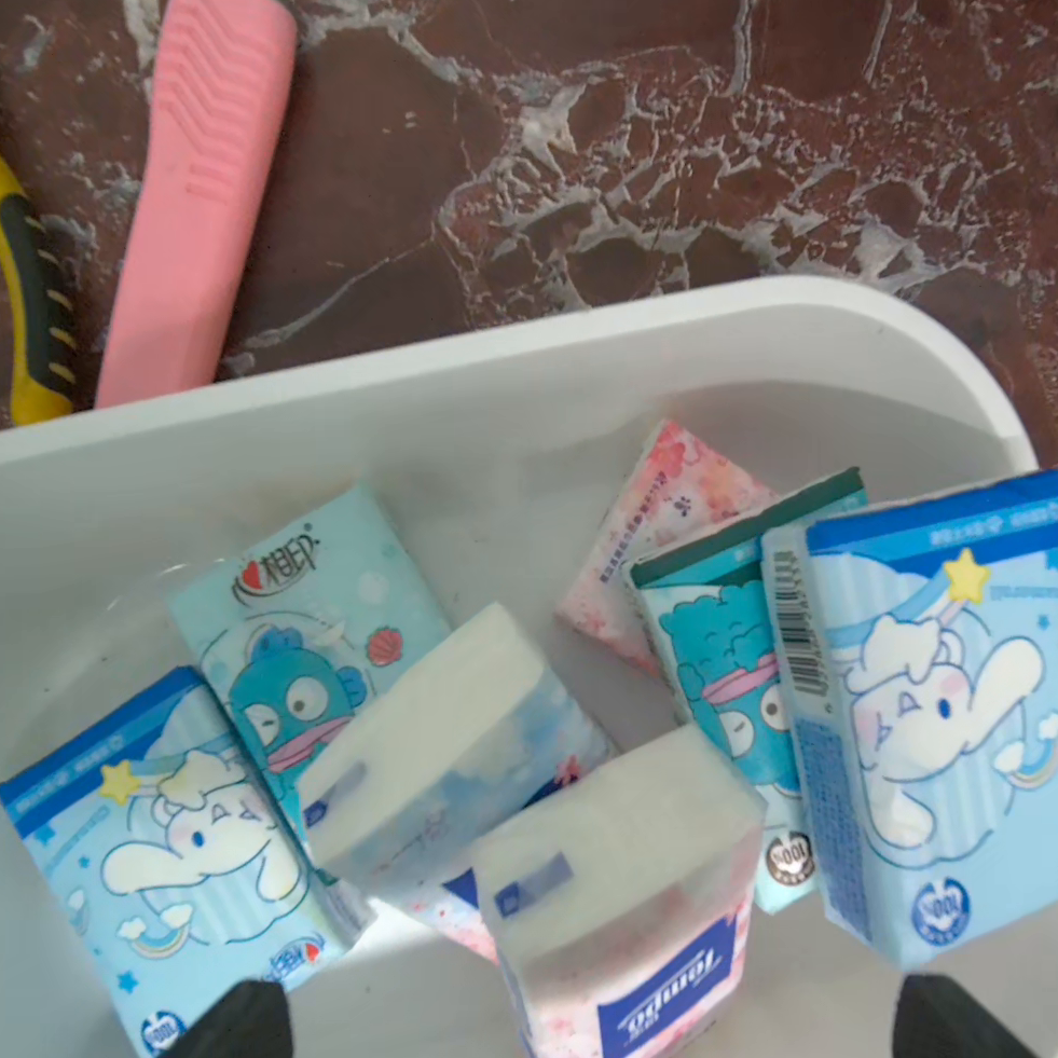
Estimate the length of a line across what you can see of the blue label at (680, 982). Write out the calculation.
True span: about 3.2 cm
Edges: (601, 1040), (734, 944)
Apparent span = sqrt((734 - 601)^2 + (1040 - 944)^2) = 164 px
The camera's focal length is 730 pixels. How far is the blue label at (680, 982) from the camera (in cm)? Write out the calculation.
Distance = focal length * true span / apparent span = 730 * 3.2 / 164 = 14.2 cm
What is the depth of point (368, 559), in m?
0.168
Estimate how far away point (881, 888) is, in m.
0.126
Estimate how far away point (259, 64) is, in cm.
19.3
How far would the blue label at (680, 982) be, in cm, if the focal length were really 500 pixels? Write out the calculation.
Distance = focal length * true span / apparent span = 500 * 3.2 / 164 = 9.8 cm
